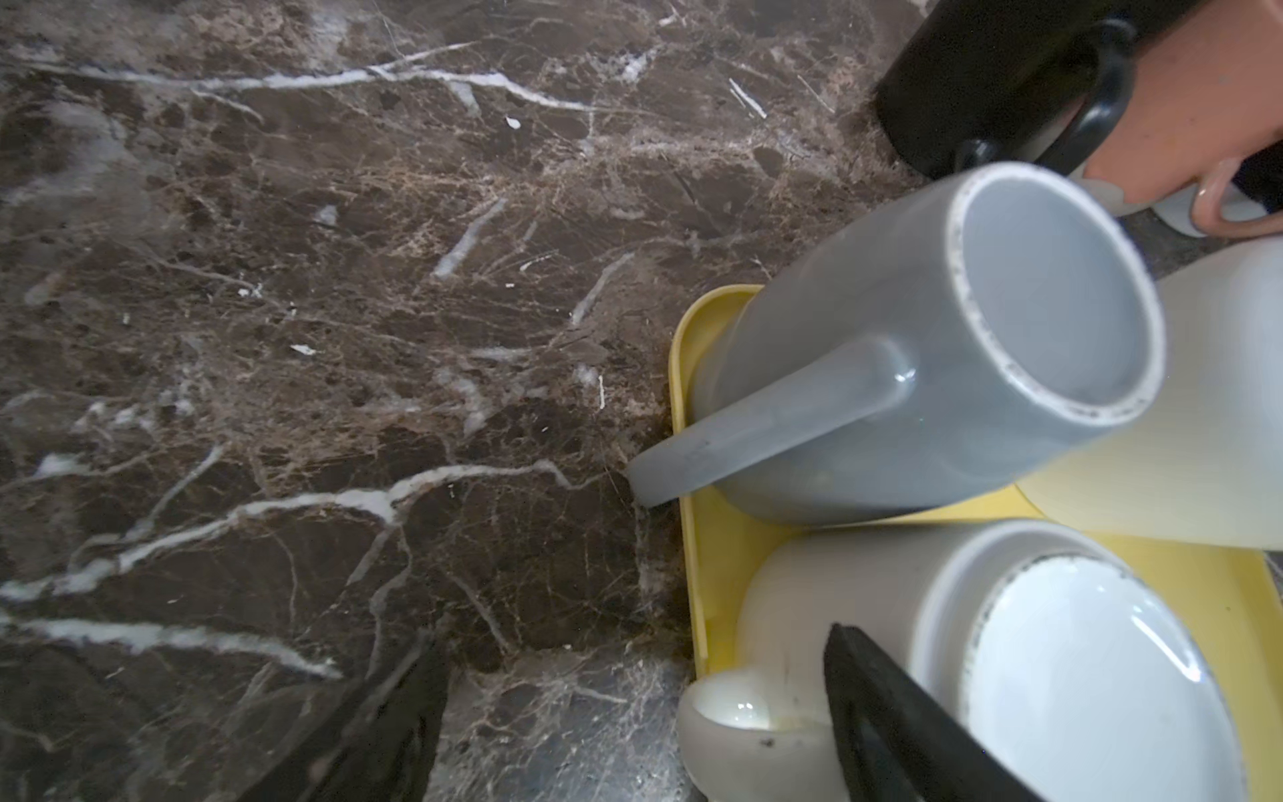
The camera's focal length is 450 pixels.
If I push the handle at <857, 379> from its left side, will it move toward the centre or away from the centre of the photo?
Away from the centre
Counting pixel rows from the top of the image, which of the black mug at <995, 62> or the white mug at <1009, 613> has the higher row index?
The white mug
